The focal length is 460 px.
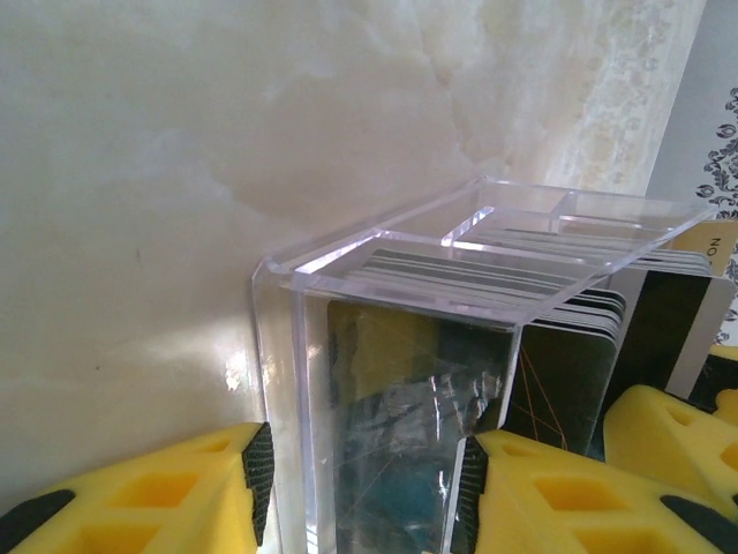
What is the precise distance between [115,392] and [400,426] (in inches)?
2.16

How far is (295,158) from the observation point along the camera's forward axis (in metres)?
0.09

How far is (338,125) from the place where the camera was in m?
0.09

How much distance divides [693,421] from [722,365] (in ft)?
0.12

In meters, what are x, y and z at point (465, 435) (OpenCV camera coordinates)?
(0.021, 0.031, 0.090)

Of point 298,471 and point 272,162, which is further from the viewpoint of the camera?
point 298,471

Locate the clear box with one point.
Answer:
(484, 231)

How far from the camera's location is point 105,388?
0.230ft

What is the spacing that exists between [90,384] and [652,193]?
559mm

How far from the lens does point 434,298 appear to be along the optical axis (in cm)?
8.5

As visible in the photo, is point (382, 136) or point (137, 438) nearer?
point (137, 438)

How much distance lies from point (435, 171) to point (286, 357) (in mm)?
65

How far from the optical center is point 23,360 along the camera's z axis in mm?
60

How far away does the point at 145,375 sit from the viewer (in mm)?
75

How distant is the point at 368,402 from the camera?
0.10m

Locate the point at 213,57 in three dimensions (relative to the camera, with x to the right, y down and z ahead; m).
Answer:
(-0.022, -0.034, 0.068)

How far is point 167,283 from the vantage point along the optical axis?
0.07 meters

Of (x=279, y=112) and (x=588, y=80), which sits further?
(x=588, y=80)
